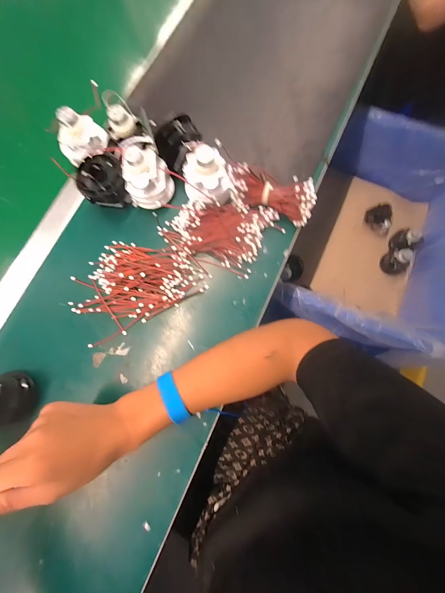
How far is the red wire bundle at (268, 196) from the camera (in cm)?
36.8
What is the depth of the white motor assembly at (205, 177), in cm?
35.8
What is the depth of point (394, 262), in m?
0.677
